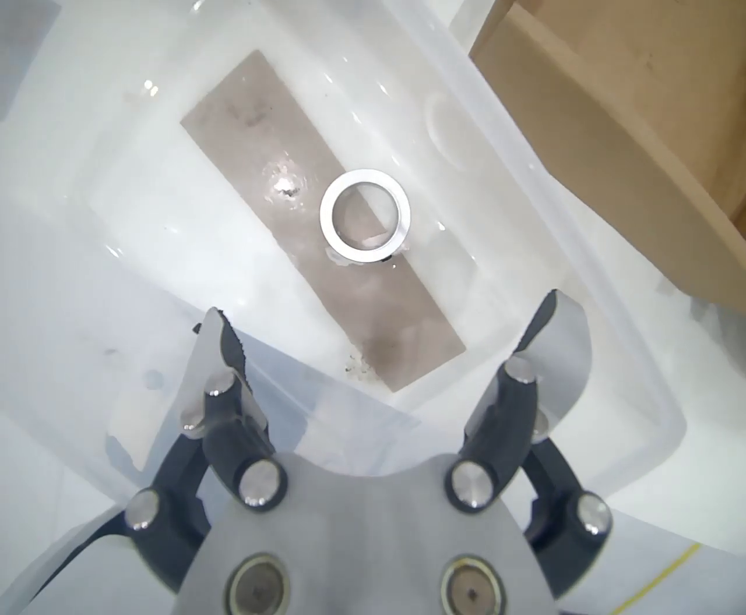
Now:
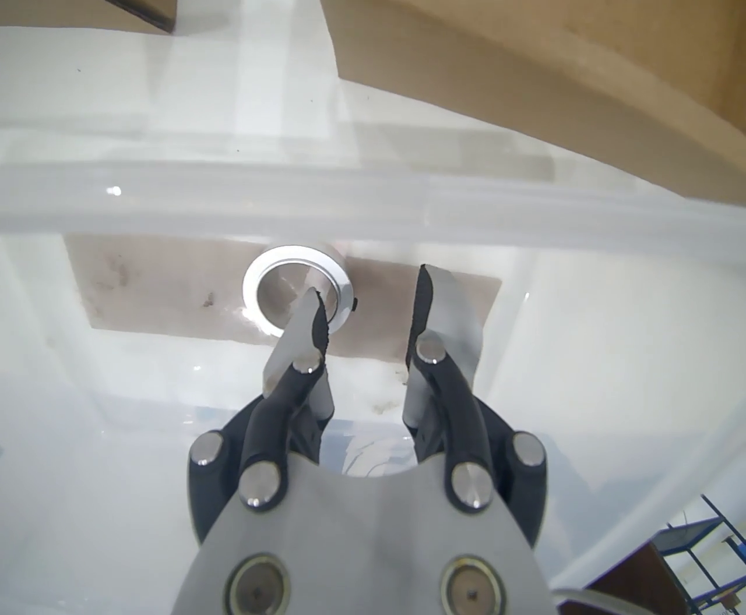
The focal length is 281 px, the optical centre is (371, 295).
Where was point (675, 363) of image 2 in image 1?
[630, 426]
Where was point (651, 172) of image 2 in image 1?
[640, 232]
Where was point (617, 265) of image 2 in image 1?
[600, 310]
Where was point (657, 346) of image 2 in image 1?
[617, 401]
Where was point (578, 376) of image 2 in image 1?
hidden
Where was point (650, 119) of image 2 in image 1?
[648, 158]
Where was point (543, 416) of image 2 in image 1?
hidden
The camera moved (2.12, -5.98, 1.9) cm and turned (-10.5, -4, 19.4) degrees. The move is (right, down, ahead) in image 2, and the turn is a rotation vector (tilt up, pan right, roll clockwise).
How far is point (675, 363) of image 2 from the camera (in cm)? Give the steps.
In image 1: (630, 426)
Lens distortion: too large to triangulate
Depth by eye ≈ 19.0 cm
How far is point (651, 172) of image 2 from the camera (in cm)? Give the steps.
In image 1: (640, 232)
Lens distortion: too large to triangulate
Depth by eye ≈ 10.7 cm
